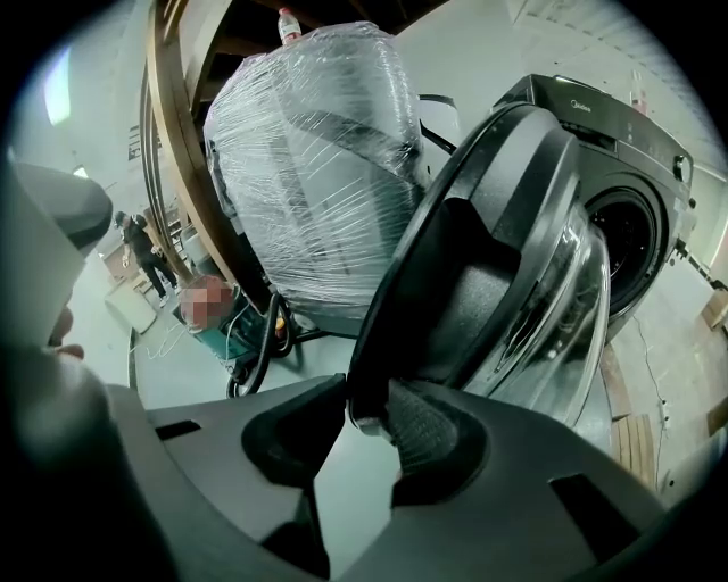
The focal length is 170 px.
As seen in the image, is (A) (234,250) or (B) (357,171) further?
(A) (234,250)

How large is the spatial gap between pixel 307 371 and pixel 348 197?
2.290 ft

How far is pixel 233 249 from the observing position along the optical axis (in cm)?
80.5

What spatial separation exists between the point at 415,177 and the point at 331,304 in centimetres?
49.4

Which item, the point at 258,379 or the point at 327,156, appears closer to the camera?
the point at 327,156

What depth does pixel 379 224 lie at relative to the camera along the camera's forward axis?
1.355 ft

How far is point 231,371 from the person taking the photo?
646 mm

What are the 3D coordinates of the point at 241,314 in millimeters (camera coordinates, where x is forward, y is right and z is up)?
(669, -567, -94)

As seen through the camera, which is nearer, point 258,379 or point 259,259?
point 258,379

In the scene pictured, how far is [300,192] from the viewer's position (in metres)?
0.39

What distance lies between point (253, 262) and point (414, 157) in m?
1.01

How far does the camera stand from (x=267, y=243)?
54.0 centimetres

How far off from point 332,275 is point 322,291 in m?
0.10

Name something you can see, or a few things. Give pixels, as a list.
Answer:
- washing machine [637,183]
- door [479,284]
- pale logo [580,110]

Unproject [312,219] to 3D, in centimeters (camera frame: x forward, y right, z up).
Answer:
(42.9, -15.0, 19.8)

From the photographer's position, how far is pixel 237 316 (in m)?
0.63

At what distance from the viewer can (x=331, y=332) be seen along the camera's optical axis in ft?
2.72

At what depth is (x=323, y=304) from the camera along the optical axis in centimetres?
65.5
